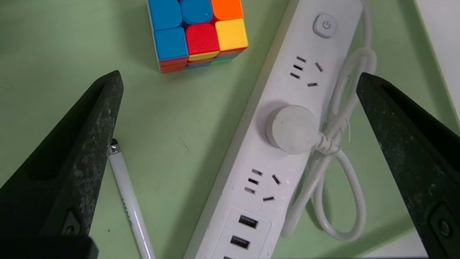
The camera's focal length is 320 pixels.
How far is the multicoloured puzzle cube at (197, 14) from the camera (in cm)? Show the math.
Actual size ≈ 5.6 cm
Opposite edges: (150, 22), (242, 7)
Apparent size = √((242 − 150)² + (22 − 7)²) = 93 px
Distance from the camera = focal length × actual size / apparent size = 320 × 5.6 / 93 = 19.3 cm
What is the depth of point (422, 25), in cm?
27.5
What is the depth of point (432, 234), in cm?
8.2
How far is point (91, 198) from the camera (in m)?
0.09
